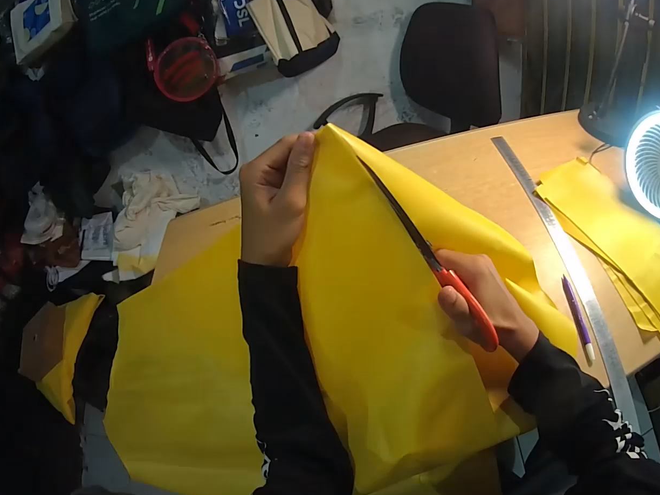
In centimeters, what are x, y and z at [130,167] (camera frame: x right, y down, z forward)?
(-93.2, -36.5, 130.6)

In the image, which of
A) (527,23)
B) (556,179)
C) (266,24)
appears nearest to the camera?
(556,179)

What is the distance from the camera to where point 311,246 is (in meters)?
0.282

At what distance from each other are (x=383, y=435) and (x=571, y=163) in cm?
58.1

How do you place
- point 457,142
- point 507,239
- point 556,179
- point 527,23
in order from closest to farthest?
point 507,239
point 556,179
point 457,142
point 527,23

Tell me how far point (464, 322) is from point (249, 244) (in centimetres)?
18.9

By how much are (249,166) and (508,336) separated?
0.895ft

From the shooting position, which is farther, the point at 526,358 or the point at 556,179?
the point at 556,179

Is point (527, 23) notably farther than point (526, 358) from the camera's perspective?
Yes

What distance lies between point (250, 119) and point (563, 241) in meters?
1.202

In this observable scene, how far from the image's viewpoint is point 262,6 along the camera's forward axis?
30.30 inches

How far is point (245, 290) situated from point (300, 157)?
0.417ft

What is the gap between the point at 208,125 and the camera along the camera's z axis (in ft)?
3.820

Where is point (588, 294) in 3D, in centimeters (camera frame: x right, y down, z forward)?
(36.6, 7.1, 36.1)

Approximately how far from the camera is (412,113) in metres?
1.312

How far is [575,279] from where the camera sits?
1.255 feet

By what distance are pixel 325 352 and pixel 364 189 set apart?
0.161 meters

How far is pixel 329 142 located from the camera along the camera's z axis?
9.85 inches

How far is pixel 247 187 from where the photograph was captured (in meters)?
0.260

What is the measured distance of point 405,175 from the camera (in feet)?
0.929

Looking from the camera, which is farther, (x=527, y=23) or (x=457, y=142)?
(x=527, y=23)

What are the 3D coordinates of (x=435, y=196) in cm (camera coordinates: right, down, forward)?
(10.2, -4.9, 30.6)

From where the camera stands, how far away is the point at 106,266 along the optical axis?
1345mm
